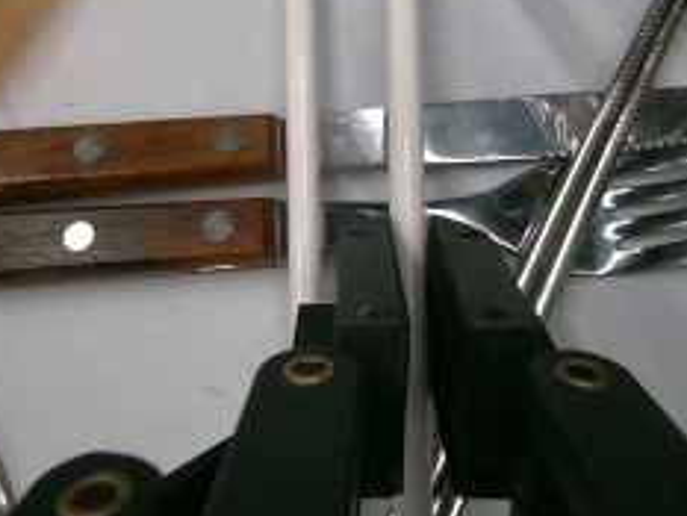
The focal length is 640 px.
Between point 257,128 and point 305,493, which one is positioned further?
point 257,128

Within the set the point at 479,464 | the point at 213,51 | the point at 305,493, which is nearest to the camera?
the point at 305,493

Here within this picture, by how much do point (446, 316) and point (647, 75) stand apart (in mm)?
82

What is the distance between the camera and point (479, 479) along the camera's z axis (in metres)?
0.077

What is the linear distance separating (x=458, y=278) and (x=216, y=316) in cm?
5.7

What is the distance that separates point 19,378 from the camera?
0.122 meters

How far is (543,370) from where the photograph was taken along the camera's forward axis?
0.225 ft

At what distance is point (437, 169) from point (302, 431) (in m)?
0.078

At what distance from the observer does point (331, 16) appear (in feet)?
0.467

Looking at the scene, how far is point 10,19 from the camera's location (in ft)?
0.455

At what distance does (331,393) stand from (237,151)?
7.0 cm

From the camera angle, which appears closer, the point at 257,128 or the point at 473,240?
the point at 473,240

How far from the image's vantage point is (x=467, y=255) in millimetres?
89

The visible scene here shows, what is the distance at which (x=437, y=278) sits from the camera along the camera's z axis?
0.302ft

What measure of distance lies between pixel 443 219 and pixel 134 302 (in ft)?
0.208

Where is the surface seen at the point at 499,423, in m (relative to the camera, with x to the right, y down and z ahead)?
(0.018, 0.019, 0.075)

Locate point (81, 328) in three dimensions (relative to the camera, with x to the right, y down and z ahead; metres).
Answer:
(-0.051, 0.014, 0.125)

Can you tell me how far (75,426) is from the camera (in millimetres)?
119

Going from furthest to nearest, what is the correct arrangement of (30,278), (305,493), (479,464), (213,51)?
(213,51) > (30,278) > (479,464) > (305,493)

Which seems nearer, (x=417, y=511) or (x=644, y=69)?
(x=417, y=511)

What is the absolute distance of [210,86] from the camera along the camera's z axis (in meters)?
0.139

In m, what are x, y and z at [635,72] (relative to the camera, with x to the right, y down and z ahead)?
(0.061, -0.039, 0.131)
